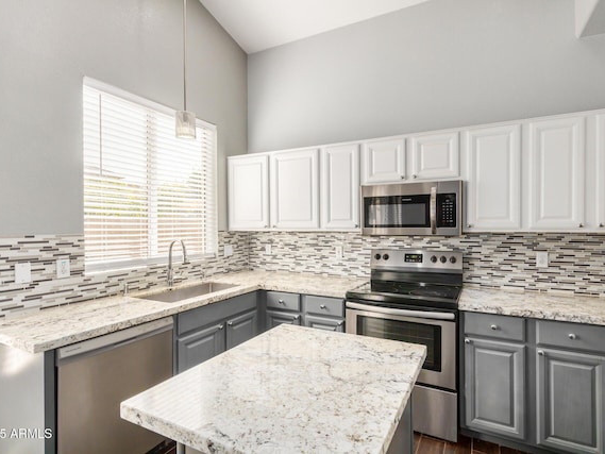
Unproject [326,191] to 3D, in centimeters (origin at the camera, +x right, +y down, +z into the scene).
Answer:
(22, -31, 315)

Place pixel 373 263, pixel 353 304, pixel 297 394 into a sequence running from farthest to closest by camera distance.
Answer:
pixel 373 263
pixel 353 304
pixel 297 394

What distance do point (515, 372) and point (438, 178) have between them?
4.62 ft

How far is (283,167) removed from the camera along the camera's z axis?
3.36 m

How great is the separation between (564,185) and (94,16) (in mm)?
3375

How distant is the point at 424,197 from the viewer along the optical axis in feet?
8.75

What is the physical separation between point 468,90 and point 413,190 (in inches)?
40.4

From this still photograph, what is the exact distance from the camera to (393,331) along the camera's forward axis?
8.25ft

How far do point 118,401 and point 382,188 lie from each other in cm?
225

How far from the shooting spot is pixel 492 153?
2.47 m

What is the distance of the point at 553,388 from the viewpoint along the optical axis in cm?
207

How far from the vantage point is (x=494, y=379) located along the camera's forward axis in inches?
87.6

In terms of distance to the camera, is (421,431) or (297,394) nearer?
(297,394)

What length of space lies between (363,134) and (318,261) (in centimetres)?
131

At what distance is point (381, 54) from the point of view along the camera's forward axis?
10.7ft

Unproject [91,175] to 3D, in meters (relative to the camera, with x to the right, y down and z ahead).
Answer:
(-1.46, -0.36, 2.53)

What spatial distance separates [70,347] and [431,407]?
2.20 meters

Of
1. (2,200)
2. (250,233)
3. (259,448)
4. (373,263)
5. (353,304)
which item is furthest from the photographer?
(250,233)

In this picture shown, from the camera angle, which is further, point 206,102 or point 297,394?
point 206,102

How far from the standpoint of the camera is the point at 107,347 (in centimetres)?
193

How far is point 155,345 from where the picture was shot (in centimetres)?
221

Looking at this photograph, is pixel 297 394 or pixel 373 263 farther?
pixel 373 263

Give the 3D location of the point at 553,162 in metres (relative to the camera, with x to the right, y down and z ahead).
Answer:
(1.68, -0.43, 2.30)
